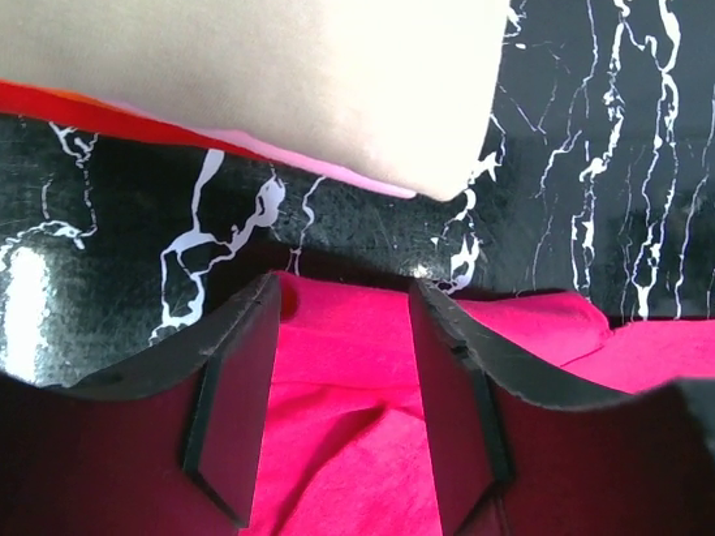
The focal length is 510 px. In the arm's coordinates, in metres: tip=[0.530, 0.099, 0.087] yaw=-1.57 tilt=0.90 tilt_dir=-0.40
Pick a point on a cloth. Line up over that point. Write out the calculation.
Cloth: pixel (330, 34)
Going straight down, the gripper lands at: (271, 264)
Offset right in the picture ≈ -0.016 m, ignoring height (the point only appears right of the landing spot because of the viewpoint)
Offset up in the picture ≈ 0.066 m
Picture right, in the arm's axes = (cos(yaw), sin(yaw)) = (cos(-1.57), sin(-1.57)) = (0.001, -1.000)
Picture up, in the arm's axes = (-sin(yaw), cos(yaw)) = (1.000, 0.001)
Move = offset right × picture right + offset up × picture up = -0.016 × (0.001, -1.000) + 0.066 × (1.000, 0.001) = (0.066, 0.016) m
New position = tip + move = (0.530, 0.099) + (0.066, 0.016) = (0.596, 0.115) m
Distance to move = √(0.066² + 0.016²) = 0.068 m
Already lined up (within 0.02 m)? 0.068 ≥ 0.02, so no
